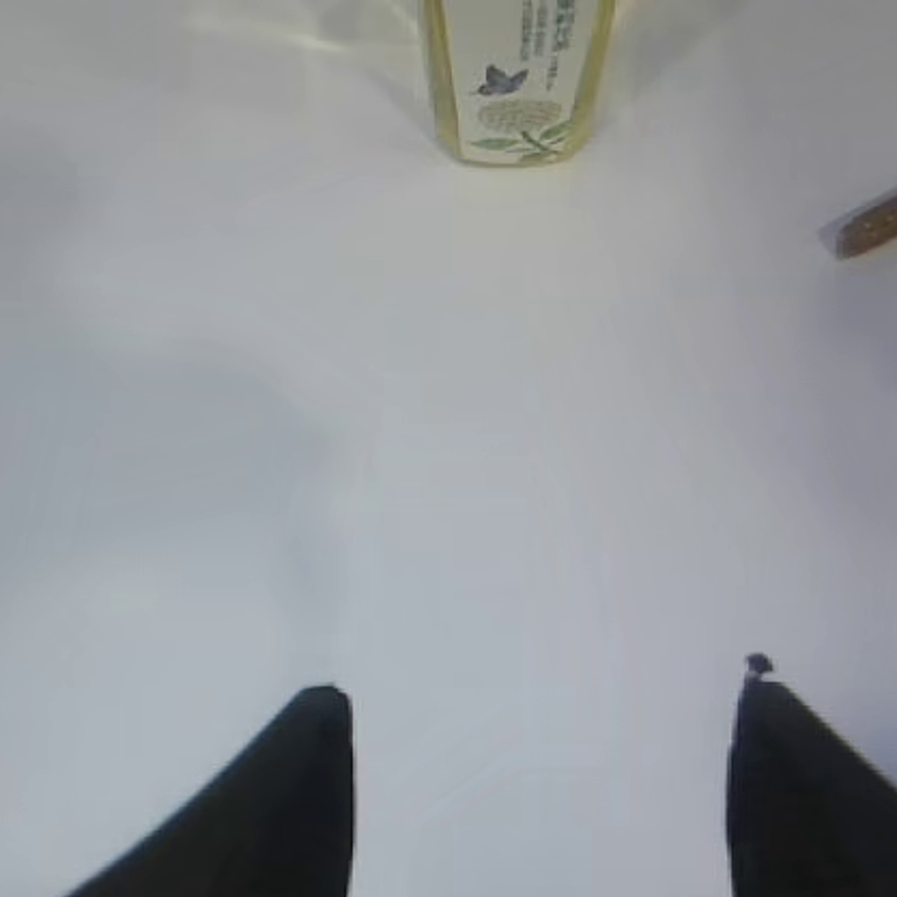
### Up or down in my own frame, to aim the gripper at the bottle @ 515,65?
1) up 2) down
1) up

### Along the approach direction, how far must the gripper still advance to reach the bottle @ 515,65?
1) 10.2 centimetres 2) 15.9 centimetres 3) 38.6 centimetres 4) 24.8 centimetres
4) 24.8 centimetres

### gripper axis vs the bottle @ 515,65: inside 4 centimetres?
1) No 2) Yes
1) No

